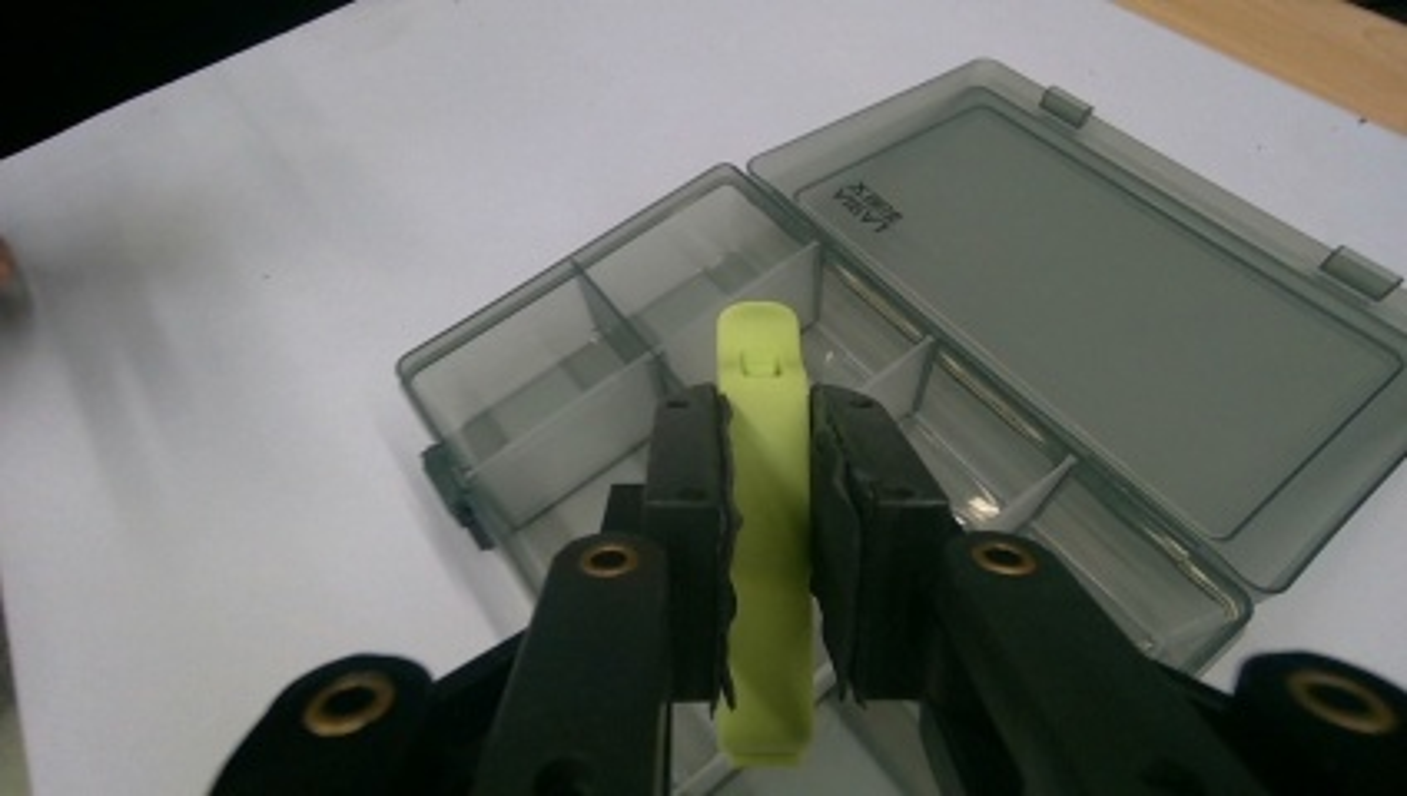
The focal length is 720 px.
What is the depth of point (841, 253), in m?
0.224
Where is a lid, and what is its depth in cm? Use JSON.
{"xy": [1192, 339], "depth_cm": 23.5}
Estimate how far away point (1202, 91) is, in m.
0.300
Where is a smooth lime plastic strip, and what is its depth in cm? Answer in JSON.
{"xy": [764, 731], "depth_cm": 8.2}
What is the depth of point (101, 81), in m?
0.417
